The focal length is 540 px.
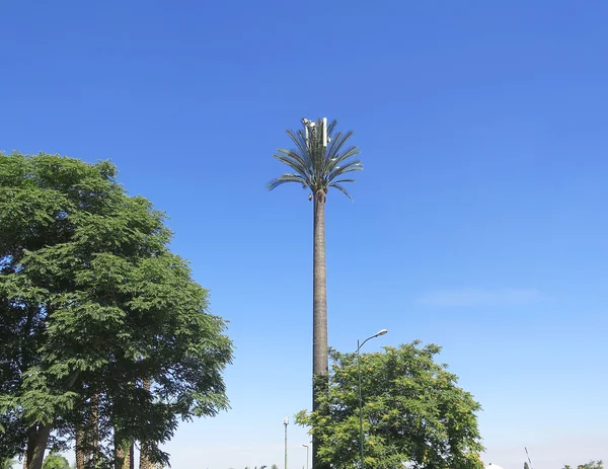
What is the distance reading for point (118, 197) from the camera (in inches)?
1238

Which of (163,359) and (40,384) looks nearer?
(40,384)

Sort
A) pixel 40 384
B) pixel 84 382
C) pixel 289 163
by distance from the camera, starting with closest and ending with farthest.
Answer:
1. pixel 40 384
2. pixel 84 382
3. pixel 289 163

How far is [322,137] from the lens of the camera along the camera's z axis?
39125 millimetres

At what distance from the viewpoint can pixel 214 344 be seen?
30.8 metres

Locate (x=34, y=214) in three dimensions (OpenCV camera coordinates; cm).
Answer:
(-1364, -103, 2717)

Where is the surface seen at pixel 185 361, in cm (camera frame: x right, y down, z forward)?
(-693, 744, 3147)

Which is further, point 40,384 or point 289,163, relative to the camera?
point 289,163

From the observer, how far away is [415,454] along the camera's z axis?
29.4m

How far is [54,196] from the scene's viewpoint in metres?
28.1

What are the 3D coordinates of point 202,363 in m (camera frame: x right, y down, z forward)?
(-6.00, 7.58, 31.58)

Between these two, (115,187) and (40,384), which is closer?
(40,384)

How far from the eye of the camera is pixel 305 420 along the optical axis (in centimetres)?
3186

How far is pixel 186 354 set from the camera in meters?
30.1

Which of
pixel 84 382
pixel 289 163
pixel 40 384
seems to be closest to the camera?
pixel 40 384

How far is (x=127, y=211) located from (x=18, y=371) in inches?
405

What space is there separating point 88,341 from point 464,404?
20788 millimetres

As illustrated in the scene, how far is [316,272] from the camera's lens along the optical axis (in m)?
36.6

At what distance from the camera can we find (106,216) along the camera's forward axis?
97.3 feet

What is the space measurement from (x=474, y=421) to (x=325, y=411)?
8593mm

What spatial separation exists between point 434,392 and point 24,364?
22.7 m

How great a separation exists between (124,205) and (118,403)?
449 inches

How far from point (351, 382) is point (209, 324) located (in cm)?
924
